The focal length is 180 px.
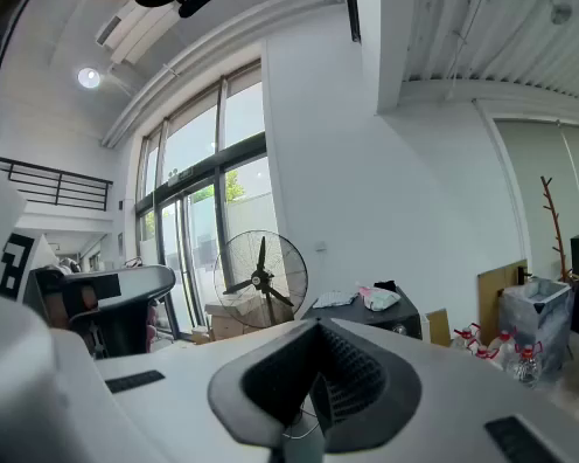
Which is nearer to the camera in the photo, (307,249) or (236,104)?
(307,249)

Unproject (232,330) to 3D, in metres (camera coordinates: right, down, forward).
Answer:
(-0.669, 1.102, 1.832)

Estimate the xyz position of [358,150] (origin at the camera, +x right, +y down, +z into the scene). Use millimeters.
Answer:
(686, -840, 1612)

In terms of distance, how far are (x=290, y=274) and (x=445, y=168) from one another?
1.885m

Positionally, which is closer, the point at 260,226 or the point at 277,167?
the point at 277,167

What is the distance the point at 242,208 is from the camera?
8.473 feet

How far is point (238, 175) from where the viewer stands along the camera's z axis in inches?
104.91

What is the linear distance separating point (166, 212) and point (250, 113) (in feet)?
8.159

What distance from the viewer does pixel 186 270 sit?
292.8cm

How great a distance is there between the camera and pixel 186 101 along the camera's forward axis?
3.534m

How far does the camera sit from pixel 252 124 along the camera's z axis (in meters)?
2.595

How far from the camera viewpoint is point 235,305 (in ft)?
5.991

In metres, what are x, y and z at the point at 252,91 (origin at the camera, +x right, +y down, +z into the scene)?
(-0.736, -2.475, 2.707)

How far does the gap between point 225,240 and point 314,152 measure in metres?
1.758

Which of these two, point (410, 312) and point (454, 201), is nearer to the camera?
point (410, 312)

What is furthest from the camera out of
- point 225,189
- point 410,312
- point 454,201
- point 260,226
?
point 225,189

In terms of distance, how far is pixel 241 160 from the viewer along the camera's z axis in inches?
103.98

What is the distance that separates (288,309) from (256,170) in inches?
77.30

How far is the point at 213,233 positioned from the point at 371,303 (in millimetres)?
2566

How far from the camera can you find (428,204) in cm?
134.1

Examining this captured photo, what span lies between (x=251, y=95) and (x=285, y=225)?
2.562 meters

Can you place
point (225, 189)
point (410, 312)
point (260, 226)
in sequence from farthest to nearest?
point (225, 189)
point (260, 226)
point (410, 312)

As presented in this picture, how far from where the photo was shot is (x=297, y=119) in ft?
6.198
